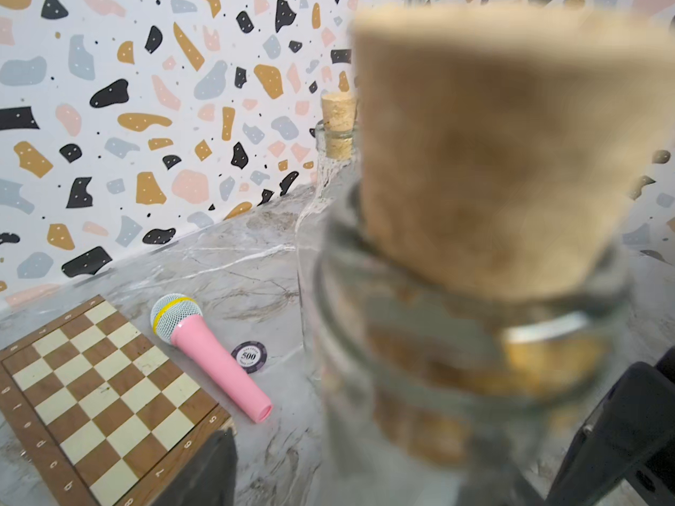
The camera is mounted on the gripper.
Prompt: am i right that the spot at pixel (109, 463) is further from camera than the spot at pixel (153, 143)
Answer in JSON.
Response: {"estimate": false}

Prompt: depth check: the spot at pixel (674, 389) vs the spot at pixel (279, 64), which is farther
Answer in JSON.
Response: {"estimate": "spot at pixel (279, 64)"}

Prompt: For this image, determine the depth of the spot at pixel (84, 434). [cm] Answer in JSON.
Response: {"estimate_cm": 31.5}

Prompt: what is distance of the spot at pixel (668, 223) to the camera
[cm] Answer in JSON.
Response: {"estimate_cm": 55.1}

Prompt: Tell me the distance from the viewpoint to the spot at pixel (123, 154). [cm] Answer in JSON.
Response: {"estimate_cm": 49.5}

